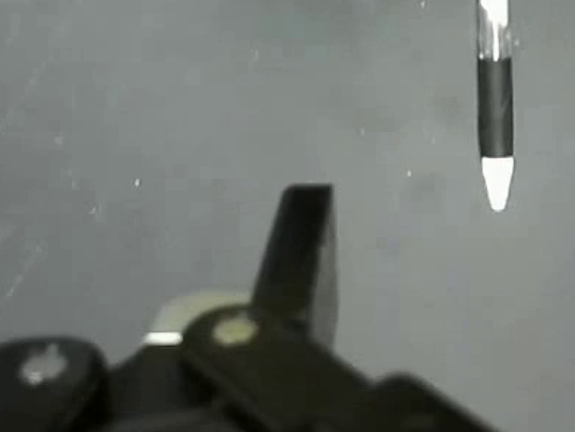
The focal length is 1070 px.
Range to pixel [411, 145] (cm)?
37.2 cm, roughly.

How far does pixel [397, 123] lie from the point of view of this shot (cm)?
36.9 cm or so.

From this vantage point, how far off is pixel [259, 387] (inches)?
Estimated at 4.3 in.

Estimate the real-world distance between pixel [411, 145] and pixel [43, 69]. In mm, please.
approx 127 mm

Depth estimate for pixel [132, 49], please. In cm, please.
The camera is 36.6 cm from pixel [132, 49].

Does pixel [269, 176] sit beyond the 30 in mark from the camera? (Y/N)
N.

